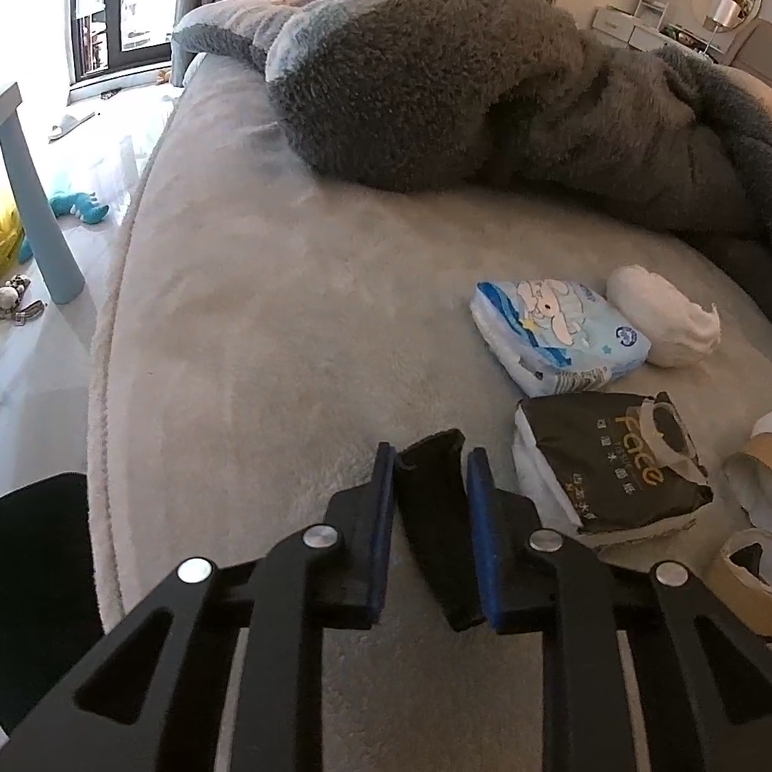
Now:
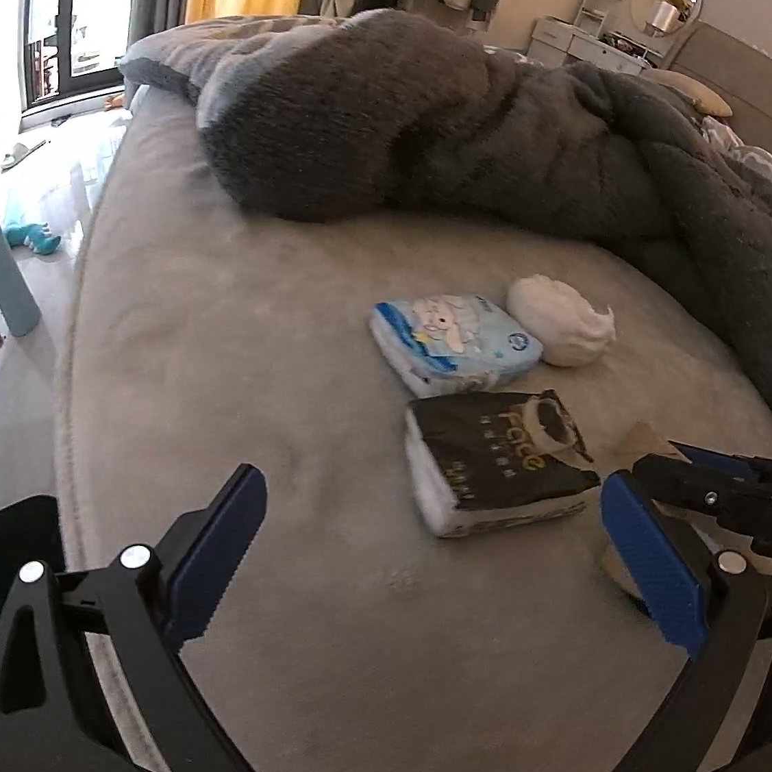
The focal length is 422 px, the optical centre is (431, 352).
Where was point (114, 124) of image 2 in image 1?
[164, 99]
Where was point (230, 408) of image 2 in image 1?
[305, 397]
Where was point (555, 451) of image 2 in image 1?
[674, 463]
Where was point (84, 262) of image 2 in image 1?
[131, 224]
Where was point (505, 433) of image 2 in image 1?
[621, 441]
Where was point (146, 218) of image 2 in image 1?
[204, 177]
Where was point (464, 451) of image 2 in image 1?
[581, 461]
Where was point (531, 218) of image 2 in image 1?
[623, 205]
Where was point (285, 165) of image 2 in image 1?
[371, 123]
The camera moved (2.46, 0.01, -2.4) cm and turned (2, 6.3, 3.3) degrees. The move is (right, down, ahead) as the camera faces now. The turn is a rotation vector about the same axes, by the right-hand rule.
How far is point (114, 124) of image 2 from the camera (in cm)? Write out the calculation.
In image 1: (164, 99)
Lens distortion: too large to triangulate
Estimated depth ~ 112.7 cm
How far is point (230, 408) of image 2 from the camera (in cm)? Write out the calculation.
In image 1: (305, 397)
Lens distortion: too large to triangulate
Estimated depth ~ 15.2 cm
